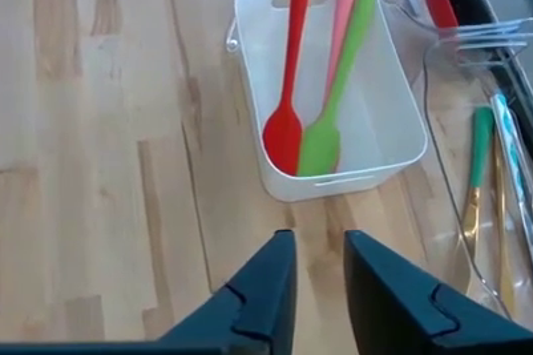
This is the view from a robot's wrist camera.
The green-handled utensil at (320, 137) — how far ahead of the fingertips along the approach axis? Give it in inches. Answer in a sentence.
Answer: Counting only the direction the gripper points, the green-handled utensil at (320, 137) is ahead of the jaw tips by 11.7 inches.
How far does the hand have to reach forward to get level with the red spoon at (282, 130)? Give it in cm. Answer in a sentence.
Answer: The along-axis distance from the fingertips to the red spoon at (282, 130) works out to 29.8 centimeters.
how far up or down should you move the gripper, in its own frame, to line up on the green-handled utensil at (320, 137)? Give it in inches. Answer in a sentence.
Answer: The gripper's vertical error to the green-handled utensil at (320, 137), expressed in its own frame, is 2.0 inches down.
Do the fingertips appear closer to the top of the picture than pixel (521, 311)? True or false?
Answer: True.
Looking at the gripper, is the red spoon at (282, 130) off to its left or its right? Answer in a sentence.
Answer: To grasp the red spoon at (282, 130), the jaws have to slide left.
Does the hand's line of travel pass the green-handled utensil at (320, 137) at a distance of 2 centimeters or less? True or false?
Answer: False
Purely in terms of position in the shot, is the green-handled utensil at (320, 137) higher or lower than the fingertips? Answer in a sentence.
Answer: The green-handled utensil at (320, 137) is higher in the shot.
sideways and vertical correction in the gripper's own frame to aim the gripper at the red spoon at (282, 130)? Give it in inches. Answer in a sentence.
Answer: The in-plane displacement from the gripper axis to the red spoon at (282, 130) amounts to 0.7 inches left and 1.8 inches down.
